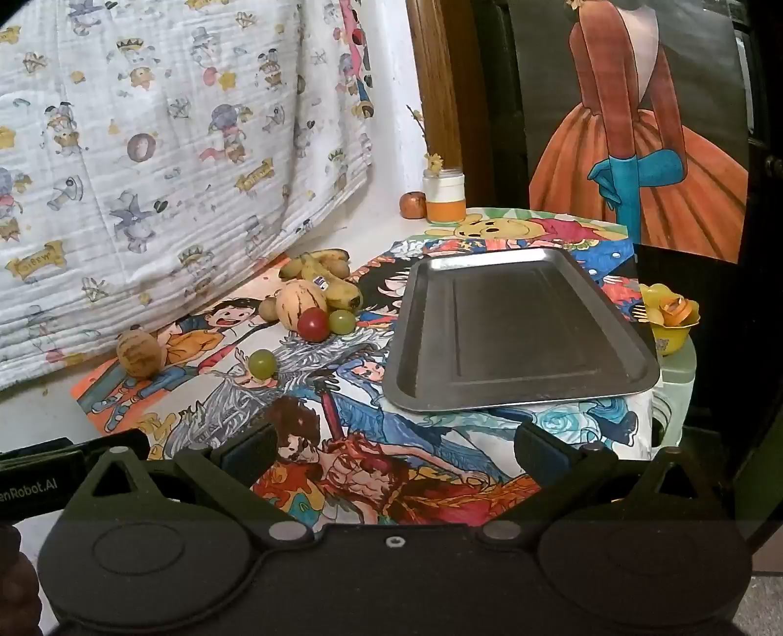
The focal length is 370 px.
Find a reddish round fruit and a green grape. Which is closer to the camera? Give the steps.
Reddish round fruit: pixel (313, 321), depth ≈ 33.4 cm
Green grape: pixel (262, 365), depth ≈ 29.5 cm
Comparison: 29.5 < 33.4
Closer: green grape
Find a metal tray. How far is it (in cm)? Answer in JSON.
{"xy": [509, 328], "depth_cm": 32.5}
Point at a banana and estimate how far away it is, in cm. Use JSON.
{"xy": [343, 294], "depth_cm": 36.2}
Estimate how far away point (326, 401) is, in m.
0.251
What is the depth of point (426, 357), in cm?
30.5
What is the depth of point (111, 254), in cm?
30.6
